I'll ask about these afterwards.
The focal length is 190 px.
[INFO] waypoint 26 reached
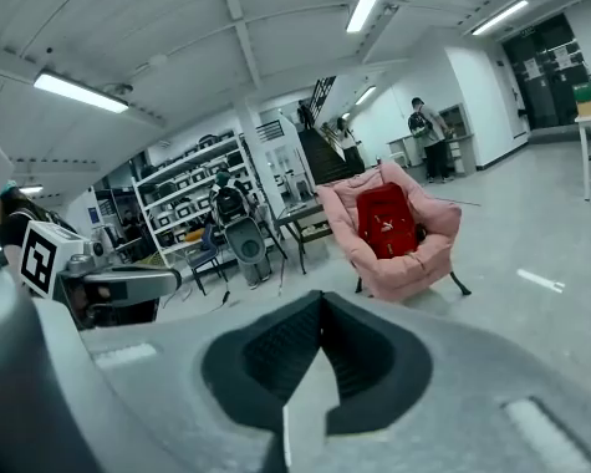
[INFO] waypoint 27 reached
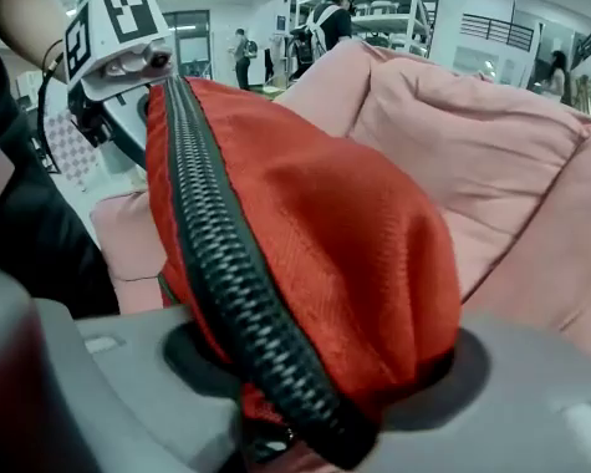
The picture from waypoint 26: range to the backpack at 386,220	3.2 ft
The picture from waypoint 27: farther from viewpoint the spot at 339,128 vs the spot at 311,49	The spot at 311,49
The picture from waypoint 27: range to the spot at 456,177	0.7 ft
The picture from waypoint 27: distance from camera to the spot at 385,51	0.8 ft
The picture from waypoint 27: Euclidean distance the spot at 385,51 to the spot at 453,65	7.3 ft
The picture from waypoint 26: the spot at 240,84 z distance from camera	8.8 ft
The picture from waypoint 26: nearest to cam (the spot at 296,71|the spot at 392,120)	The spot at 296,71
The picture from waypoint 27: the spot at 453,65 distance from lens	3.5 ft
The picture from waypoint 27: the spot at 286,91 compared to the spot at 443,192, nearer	The spot at 443,192
